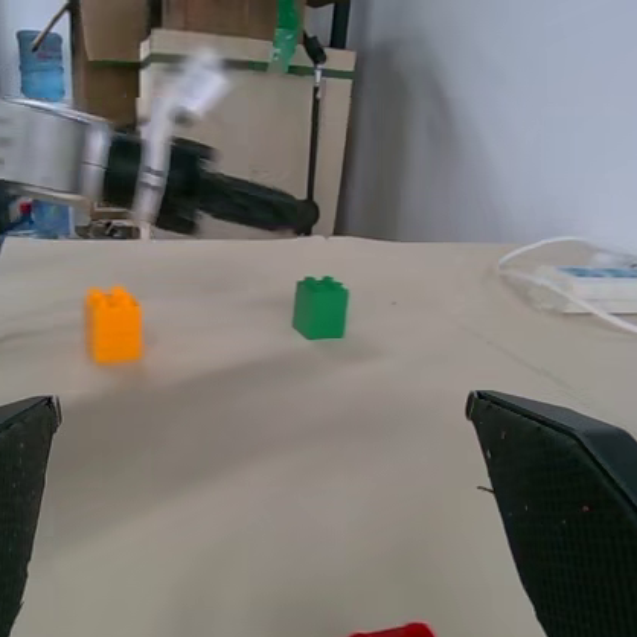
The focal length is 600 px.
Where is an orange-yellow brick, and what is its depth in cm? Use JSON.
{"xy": [115, 319], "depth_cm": 39.4}
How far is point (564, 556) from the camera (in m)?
0.076
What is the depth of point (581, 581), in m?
0.072
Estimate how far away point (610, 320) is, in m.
0.536
